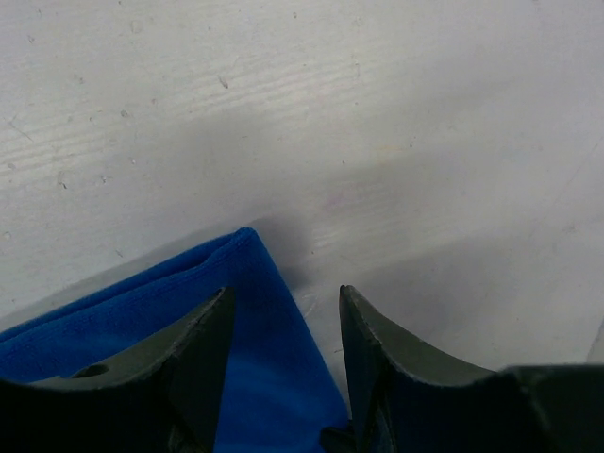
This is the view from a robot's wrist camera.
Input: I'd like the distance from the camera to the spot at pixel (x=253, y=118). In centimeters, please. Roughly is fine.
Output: 17 cm
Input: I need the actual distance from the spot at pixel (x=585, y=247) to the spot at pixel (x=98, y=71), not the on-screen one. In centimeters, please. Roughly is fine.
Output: 28 cm
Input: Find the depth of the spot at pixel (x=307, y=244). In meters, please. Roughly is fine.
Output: 0.18 m
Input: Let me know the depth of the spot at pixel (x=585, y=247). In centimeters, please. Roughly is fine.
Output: 22 cm
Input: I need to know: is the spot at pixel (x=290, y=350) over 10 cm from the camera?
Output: yes
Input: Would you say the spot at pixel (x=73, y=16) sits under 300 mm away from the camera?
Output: yes
